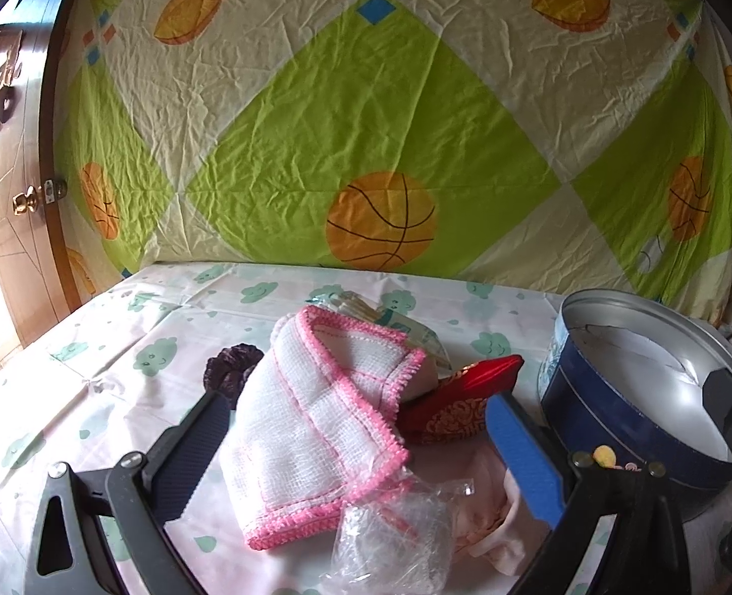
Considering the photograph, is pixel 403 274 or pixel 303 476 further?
pixel 403 274

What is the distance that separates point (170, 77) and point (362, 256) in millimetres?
430

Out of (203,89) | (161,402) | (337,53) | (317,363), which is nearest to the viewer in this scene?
(317,363)

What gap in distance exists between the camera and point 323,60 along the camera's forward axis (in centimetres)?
30.0

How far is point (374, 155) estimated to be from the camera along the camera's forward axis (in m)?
0.35

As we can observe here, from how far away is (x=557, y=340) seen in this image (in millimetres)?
215

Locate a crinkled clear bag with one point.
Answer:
(395, 542)

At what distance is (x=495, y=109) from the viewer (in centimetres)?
30.1

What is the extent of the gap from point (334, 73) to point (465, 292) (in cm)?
33.8

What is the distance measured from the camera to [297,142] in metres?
0.35

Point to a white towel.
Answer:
(315, 414)

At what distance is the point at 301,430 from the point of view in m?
0.15

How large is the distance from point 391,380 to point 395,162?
0.942ft

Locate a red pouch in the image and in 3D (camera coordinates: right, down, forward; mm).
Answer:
(462,405), at (59, 65, 174)

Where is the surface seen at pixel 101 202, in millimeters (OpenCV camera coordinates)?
(-525, -197, 426)

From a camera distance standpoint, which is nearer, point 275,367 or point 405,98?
point 275,367

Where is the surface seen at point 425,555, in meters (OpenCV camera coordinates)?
(0.028, 0.113, 0.099)

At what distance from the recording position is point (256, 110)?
0.34 metres

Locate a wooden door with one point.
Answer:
[17,213]

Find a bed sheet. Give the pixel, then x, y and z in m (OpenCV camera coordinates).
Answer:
(112, 325), at (-0.332, 0.034, 0.304)

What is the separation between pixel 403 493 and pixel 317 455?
48 mm

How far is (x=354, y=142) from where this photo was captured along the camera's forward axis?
1.142 feet

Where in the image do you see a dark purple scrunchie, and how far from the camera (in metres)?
(229,369), 0.216 metres
